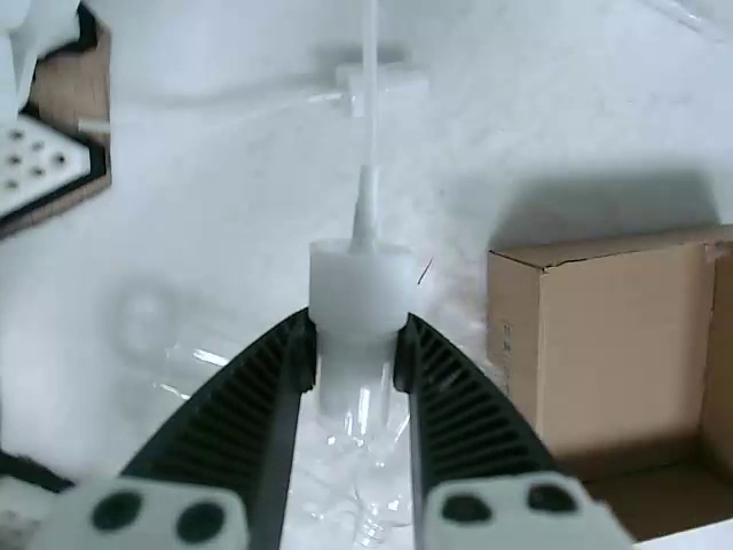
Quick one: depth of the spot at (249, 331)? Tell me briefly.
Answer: Close to 25.9 centimetres.
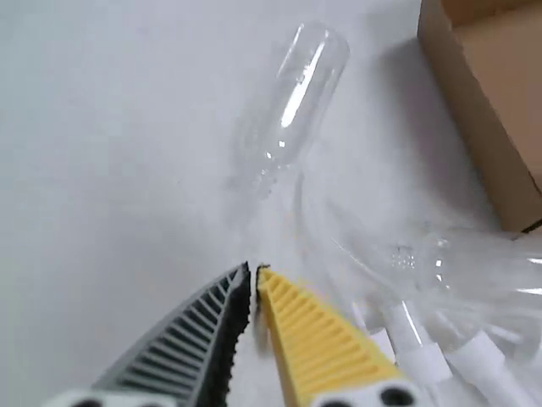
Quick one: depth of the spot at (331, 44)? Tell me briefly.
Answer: Close to 27.7 centimetres.
